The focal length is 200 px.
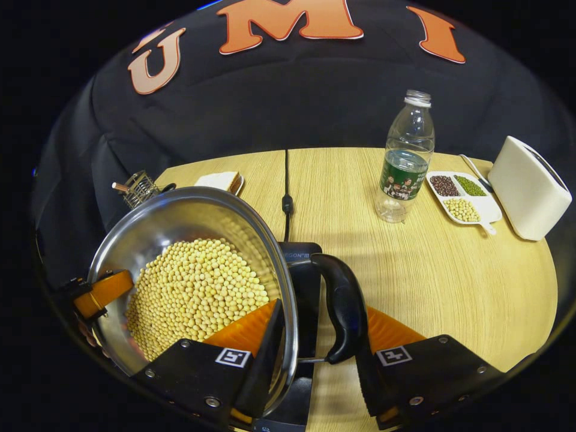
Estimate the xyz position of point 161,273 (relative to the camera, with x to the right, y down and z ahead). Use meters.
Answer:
(-0.168, 0.082, 0.200)

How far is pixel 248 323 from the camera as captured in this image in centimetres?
10.4

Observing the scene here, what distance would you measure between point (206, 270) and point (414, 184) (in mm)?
293

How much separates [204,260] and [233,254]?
0.04 m

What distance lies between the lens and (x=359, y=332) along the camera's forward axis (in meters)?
0.09

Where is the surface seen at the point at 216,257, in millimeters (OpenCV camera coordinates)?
(-83, 52, 204)

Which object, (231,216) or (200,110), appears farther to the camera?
(200,110)

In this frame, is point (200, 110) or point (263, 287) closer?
point (263, 287)

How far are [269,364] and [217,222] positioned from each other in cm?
16.4

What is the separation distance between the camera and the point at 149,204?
198 millimetres

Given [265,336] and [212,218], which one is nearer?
[265,336]

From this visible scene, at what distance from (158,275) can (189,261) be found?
0.06 meters

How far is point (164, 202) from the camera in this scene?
0.650 ft

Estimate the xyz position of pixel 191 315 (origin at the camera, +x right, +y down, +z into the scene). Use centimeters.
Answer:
(-10.8, 11.7, 16.1)

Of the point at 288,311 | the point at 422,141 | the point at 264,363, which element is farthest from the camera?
the point at 422,141

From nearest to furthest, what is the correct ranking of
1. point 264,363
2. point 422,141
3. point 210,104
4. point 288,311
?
point 264,363 < point 288,311 < point 422,141 < point 210,104

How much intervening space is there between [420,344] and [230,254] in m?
0.20

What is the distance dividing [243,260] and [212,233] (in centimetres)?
5.6

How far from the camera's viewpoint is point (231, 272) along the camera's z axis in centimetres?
19.1

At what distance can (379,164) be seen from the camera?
40.8cm

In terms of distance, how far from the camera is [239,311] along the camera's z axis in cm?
16.0

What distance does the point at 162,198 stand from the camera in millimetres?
198

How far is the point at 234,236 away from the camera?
194 millimetres
